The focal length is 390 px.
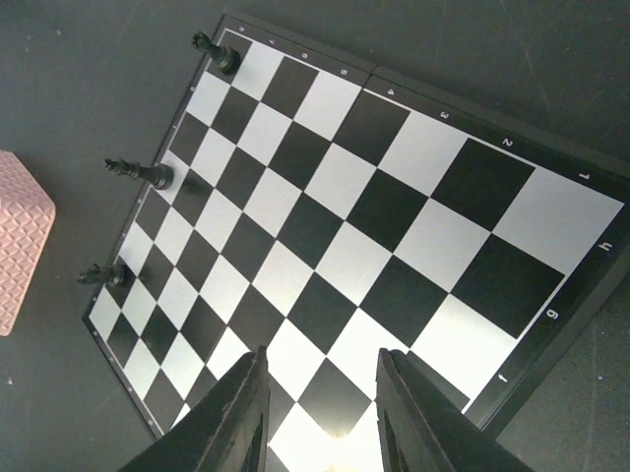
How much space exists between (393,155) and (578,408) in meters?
0.13

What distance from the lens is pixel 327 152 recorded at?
8.28 inches

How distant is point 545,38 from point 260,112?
0.507ft

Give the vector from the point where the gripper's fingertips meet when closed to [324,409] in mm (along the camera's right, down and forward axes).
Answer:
(4, 54, 99)

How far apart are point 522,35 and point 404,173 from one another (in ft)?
0.28

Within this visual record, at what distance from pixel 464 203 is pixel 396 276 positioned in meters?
0.04

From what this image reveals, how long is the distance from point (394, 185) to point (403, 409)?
13.3 cm

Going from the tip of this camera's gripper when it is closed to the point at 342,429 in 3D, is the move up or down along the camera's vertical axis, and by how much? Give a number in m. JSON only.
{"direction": "down", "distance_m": 0.061}

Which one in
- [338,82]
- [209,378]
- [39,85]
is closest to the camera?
[338,82]

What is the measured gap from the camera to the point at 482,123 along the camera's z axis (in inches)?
6.64

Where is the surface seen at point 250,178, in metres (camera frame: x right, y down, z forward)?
(-0.037, -0.036, 0.239)

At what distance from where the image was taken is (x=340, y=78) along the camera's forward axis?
212 millimetres

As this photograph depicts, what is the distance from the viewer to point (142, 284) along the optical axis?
0.939 feet

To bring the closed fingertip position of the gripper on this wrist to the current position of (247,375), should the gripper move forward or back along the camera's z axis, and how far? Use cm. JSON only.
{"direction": "back", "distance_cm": 2.0}

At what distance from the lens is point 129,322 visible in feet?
0.95

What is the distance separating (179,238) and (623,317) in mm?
247

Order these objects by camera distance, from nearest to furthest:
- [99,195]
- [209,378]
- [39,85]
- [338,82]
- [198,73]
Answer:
[338,82] < [209,378] < [198,73] < [99,195] < [39,85]

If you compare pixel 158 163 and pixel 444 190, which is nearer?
pixel 444 190

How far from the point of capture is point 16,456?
1.291 ft

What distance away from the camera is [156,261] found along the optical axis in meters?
0.28

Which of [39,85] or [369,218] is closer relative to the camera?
[369,218]

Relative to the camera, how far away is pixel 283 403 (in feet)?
0.68

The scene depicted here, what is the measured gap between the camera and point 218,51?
250 mm

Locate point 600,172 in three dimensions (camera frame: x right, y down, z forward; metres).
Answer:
(0.110, -0.025, 0.144)

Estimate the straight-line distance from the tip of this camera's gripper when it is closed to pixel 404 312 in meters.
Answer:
0.09

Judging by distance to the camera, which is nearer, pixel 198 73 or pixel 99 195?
pixel 198 73

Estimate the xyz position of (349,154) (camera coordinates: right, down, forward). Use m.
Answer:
(0.020, -0.043, 0.203)
